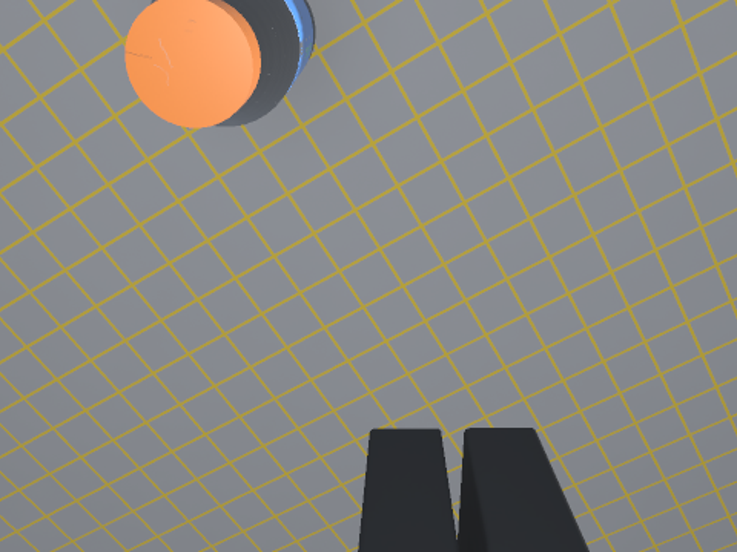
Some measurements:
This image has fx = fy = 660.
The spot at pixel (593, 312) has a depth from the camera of 32 centimeters.
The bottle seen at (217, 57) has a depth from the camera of 15 centimeters.
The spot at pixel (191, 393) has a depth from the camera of 33 centimeters.
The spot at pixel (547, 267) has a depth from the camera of 31 centimeters.
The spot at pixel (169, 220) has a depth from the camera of 30 centimeters.
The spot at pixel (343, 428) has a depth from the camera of 34 centimeters.
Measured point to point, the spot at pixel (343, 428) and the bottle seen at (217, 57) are 23 centimeters apart.
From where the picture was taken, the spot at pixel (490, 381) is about 33 centimeters away.
